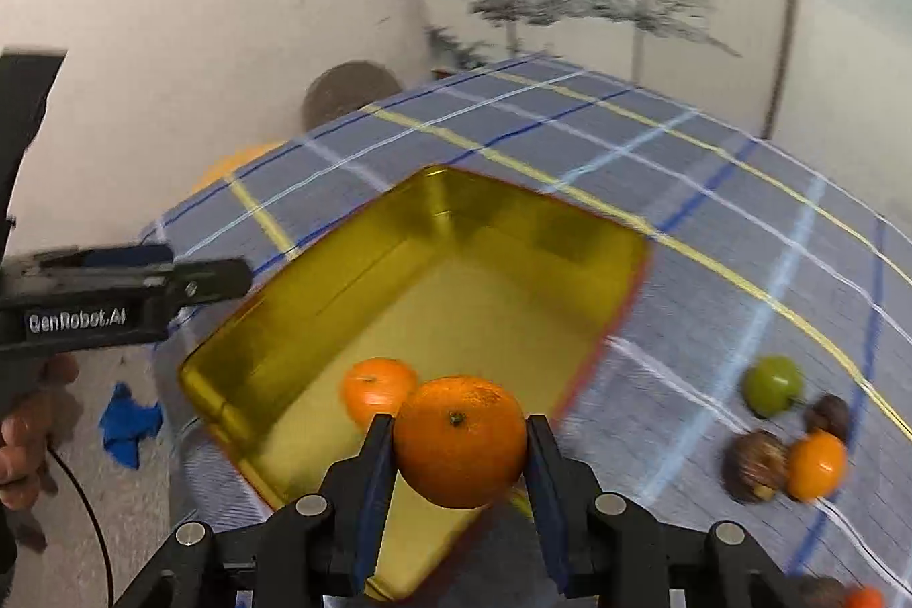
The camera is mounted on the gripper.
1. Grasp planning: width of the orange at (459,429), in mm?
Around 35 millimeters across.
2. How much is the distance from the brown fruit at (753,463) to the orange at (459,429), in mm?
I get 159 millimeters.
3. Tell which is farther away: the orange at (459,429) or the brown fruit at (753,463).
It's the brown fruit.
